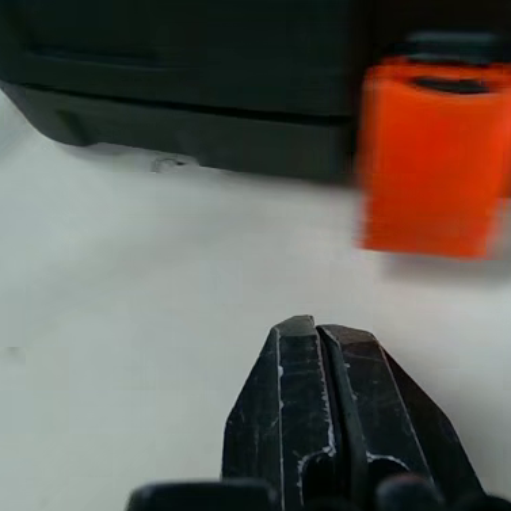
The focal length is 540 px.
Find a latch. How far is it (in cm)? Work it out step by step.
Pixel: (442, 155)
Endpoints: (442, 257), (458, 65)
Apparent size = √((458 - 442)² + (257 - 65)²) = 193 px
Real size ≈ 3.4 cm
Depth = focal length × real size / apparent size = 540 × 3.4 / 193 = 9.5 cm
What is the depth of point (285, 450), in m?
0.063
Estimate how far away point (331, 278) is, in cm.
12.1
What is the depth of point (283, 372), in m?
0.075
